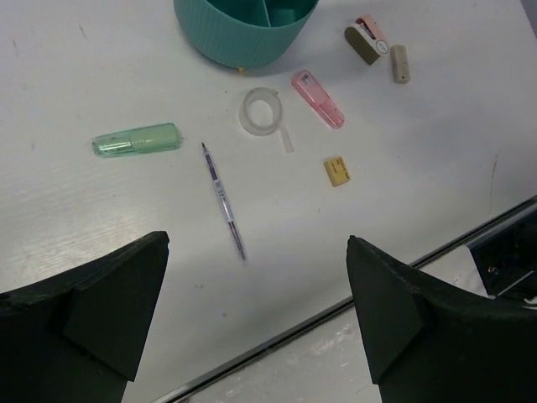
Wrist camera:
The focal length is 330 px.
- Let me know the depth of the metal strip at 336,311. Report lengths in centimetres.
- ~38.7 cm.
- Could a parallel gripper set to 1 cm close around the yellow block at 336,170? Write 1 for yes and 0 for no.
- 0
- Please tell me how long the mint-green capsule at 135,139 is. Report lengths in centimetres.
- ~8.8 cm.
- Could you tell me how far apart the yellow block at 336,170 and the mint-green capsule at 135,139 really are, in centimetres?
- ~23.1 cm.
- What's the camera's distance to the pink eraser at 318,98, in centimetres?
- ~41.1 cm.
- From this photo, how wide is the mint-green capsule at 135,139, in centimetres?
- ~2.6 cm.
